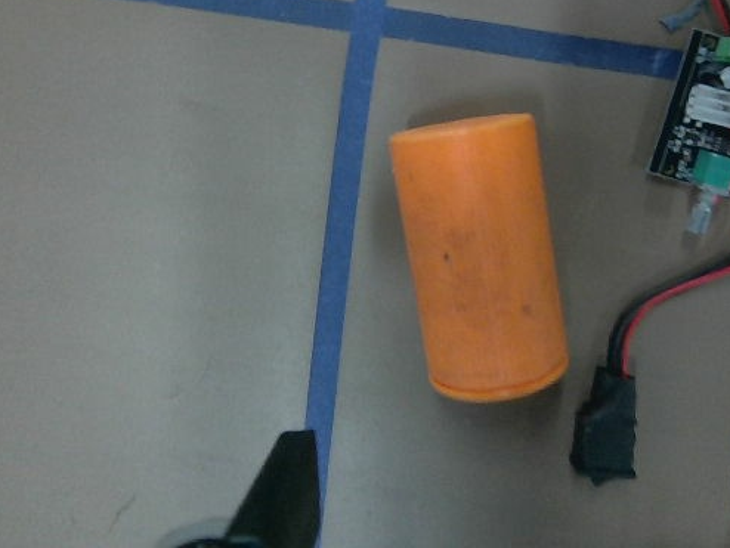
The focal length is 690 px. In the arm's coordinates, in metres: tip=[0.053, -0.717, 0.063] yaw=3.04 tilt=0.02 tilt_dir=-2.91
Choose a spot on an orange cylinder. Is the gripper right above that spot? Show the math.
Orange cylinder: at (469, 175)
Going straight down, the gripper lands at: (508, 373)
Gap right in the picture ≈ -0.011 m
Gap up in the picture ≈ 0.059 m
Picture right, in the arm's axes = (cos(yaw), sin(yaw)) = (cos(3.04), sin(3.04)) = (-0.995, 0.101)
Picture up, in the arm's axes = (-sin(yaw), cos(yaw)) = (-0.101, -0.995)
Move = gap right × picture right + gap up × picture up = -0.011 × (-0.995, 0.101) + 0.059 × (-0.101, -0.995) = (0.005, -0.060) m
New position = tip + move = (0.053, -0.717) + (0.005, -0.060) = (0.058, -0.777) m
Length of the move = √(0.005² + (-0.060)²) = 0.060 m
Lined up (within 0.02 m)? 0.060 ≥ 0.02, so no
